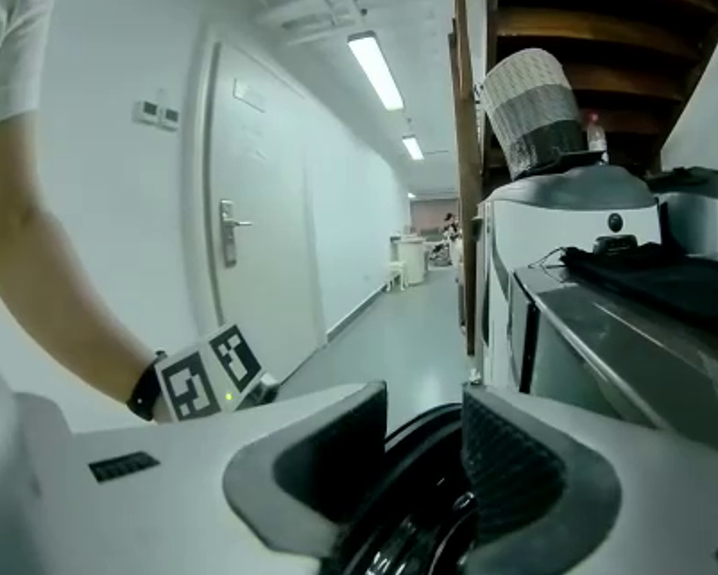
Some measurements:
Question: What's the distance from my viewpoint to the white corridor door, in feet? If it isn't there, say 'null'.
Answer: 4.8 feet

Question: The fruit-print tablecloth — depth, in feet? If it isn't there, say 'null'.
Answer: null

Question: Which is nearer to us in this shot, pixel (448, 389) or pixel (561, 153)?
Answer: pixel (561, 153)

